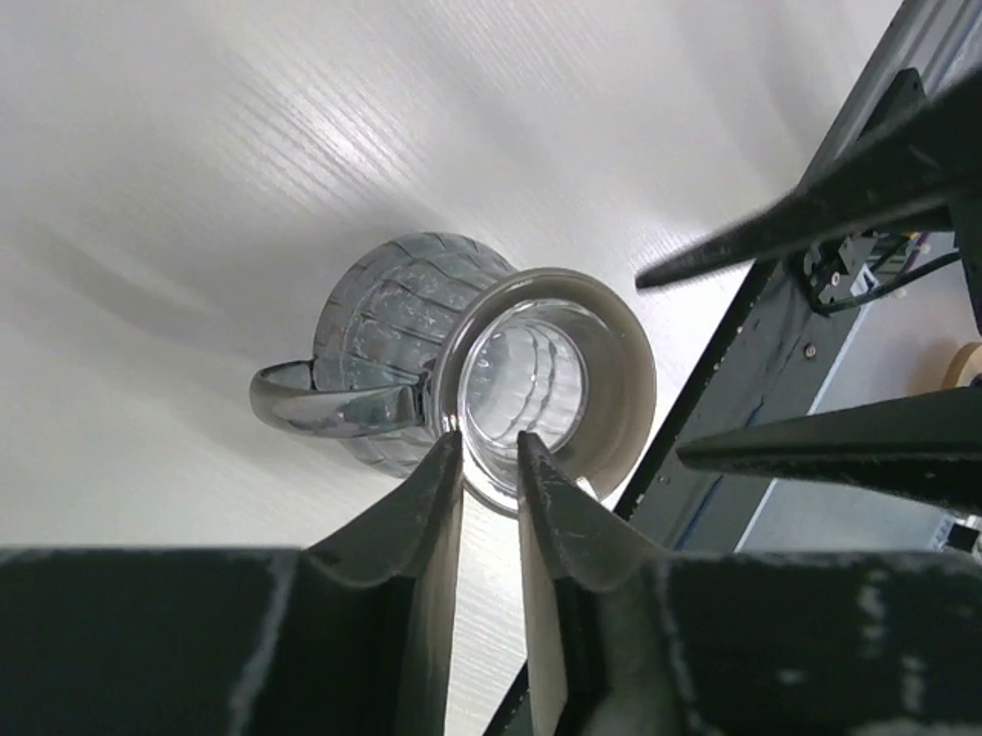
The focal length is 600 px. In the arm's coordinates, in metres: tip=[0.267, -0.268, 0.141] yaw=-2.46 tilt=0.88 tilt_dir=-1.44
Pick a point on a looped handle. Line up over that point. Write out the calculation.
Looped handle: at (379, 405)
Where the gripper would land: (398, 403)
Gap right in the image ≈ -0.006 m
Gap up in the image ≈ 0.000 m
Image right, in the arm's axes = (cos(yaw), sin(yaw)) = (cos(-2.46), sin(-2.46)) = (-0.777, -0.630)
Image up, in the arm's axes = (-sin(yaw), cos(yaw)) = (0.630, -0.777)
Move = gap right * image right + gap up * image up = -0.006 * (-0.777, -0.630) + 0.000 * (0.630, -0.777) = (0.005, 0.004) m
New position = tip + move = (0.267, -0.268) + (0.005, 0.004) = (0.272, -0.264) m
Distance to move = sqrt(0.005^2 + 0.004^2) = 0.006 m
Already lined up (within 0.02 m)? 0.006 < 0.02, so yes
